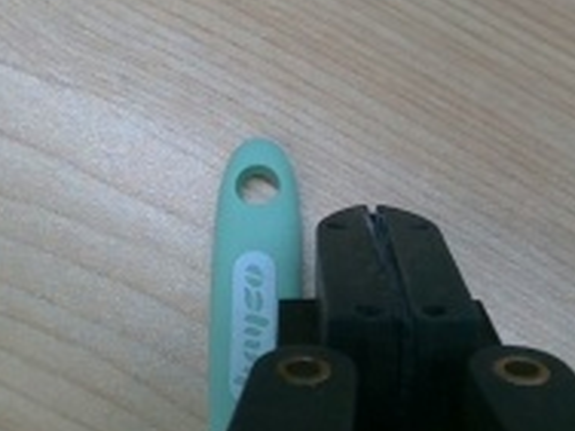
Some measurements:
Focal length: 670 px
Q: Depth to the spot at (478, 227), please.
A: about 0.118 m
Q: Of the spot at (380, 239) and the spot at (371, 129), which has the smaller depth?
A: the spot at (380, 239)
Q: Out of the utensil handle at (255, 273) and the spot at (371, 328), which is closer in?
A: the spot at (371, 328)
